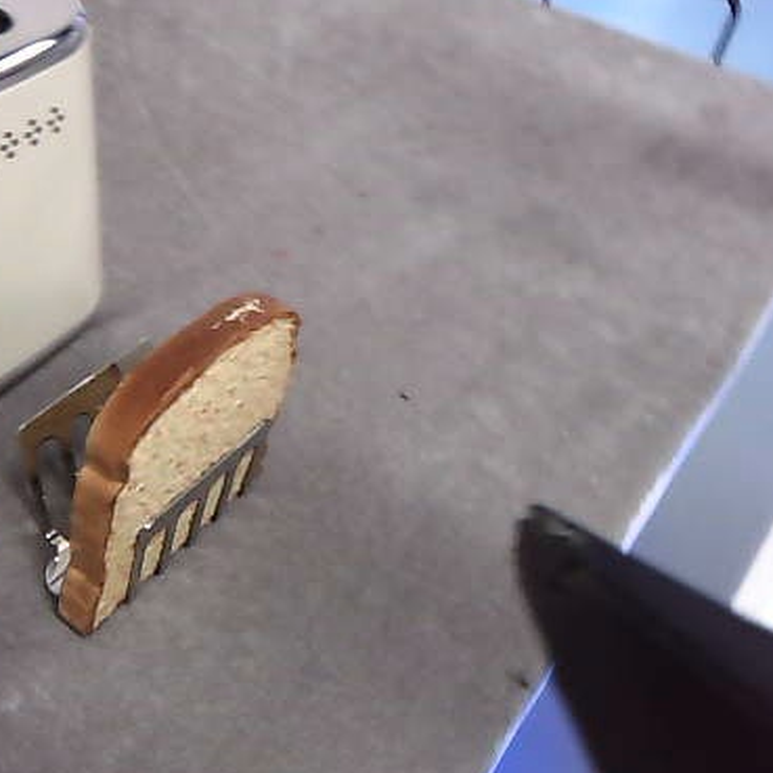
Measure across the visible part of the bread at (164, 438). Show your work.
Physical size ≈ 12.2 cm
Endpoints: (72, 551), (277, 303)
Apparent size = √((277 - 72)² + (551 - 303)²) = 322 px
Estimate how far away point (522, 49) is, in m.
0.825
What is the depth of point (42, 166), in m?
0.424
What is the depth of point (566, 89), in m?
0.777
